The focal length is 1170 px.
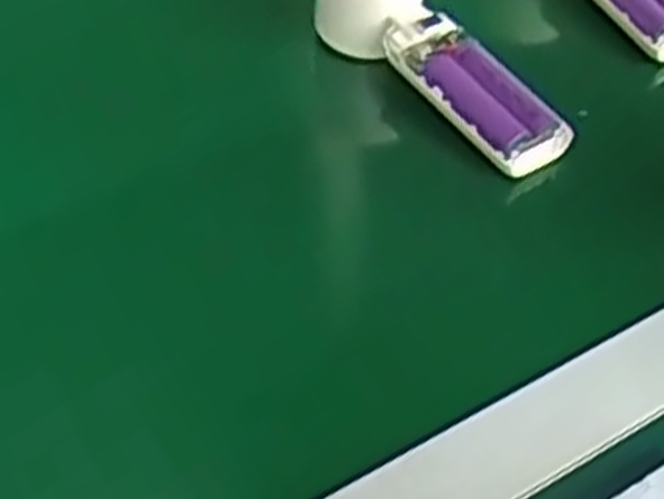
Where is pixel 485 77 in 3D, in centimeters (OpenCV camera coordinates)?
(7.5, -8.4, 56.9)

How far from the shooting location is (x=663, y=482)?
41.6cm

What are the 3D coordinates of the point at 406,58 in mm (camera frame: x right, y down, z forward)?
(38, -95, 584)

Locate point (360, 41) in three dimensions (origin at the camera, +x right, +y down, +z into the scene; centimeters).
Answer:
(1.5, -10.7, 60.5)

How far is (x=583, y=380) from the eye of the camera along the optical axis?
1.543 feet

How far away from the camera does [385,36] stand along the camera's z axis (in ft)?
1.954

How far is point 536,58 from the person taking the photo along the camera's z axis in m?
0.723

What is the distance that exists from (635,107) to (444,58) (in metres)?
0.143

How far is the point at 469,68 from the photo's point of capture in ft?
1.875

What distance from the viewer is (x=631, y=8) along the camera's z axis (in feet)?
2.051

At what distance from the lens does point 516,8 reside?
2.371 feet

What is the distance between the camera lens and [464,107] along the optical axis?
0.563m

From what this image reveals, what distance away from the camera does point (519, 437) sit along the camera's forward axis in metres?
0.452
